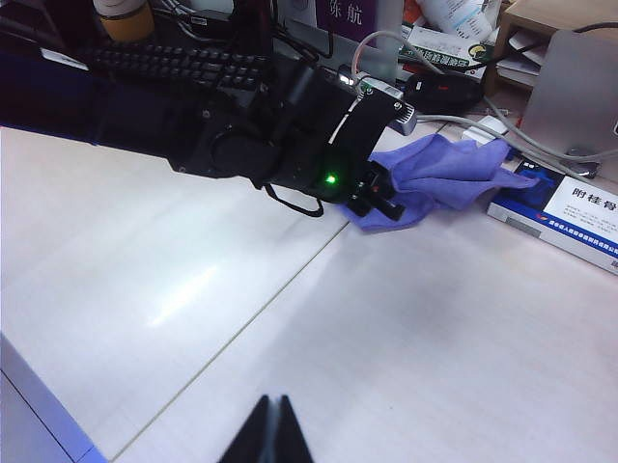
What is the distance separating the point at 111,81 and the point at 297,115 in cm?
14.5

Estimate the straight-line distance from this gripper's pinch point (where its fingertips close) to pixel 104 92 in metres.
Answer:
0.269

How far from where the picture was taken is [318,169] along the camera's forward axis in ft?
1.416

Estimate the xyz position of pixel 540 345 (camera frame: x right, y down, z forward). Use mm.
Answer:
(218, 112, 426)

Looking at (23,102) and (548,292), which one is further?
(548,292)

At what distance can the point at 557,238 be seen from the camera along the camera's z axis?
1.608ft

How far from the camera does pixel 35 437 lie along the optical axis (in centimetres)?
103.8

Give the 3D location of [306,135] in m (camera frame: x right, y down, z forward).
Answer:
(-0.007, -0.084, 0.391)

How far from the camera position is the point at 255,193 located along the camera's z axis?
0.578 metres

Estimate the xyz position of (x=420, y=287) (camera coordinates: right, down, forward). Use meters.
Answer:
(0.114, 0.063, 0.474)

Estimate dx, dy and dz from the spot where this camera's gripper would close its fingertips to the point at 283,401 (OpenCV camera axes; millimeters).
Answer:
(-20, 120, 308)

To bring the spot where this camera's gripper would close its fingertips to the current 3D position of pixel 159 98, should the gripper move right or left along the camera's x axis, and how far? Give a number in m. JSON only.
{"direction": "left", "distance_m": 0.101}

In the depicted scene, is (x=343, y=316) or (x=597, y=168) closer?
(x=343, y=316)

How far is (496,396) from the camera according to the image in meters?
0.397

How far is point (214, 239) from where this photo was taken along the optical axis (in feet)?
1.745

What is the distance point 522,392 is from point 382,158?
1.024ft

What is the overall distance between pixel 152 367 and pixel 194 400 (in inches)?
2.30

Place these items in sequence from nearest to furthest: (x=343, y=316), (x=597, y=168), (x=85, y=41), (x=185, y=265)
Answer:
(x=343, y=316), (x=185, y=265), (x=597, y=168), (x=85, y=41)

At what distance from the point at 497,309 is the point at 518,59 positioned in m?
0.362

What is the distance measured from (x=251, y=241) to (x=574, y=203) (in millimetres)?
379

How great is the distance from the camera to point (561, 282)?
0.470 meters

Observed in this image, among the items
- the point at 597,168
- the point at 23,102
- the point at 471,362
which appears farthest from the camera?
the point at 597,168

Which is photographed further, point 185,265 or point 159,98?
point 185,265

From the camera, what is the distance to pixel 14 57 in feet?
0.837

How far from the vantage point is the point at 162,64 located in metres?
0.708

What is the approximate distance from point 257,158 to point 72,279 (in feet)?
0.944

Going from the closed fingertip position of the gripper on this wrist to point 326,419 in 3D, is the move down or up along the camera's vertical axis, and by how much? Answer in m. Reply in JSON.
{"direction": "down", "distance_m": 0.131}
